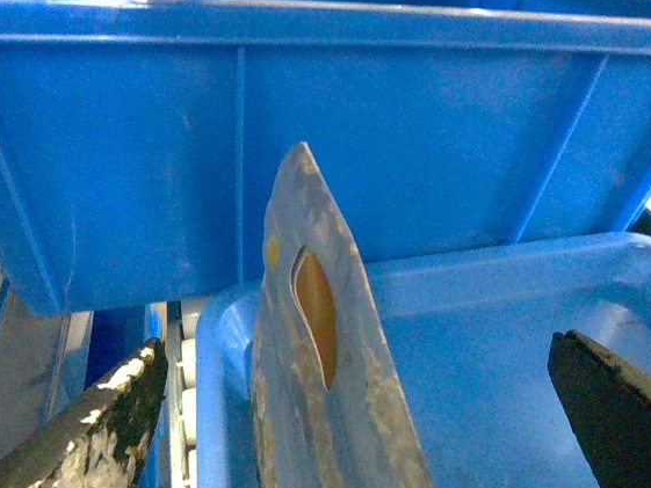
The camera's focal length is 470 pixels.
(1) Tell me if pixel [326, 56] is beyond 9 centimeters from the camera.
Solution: yes
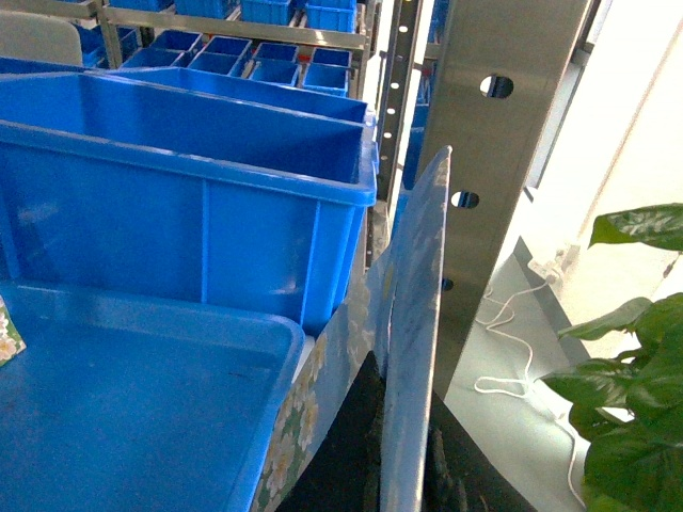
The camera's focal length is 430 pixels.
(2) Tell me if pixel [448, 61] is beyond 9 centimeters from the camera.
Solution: yes
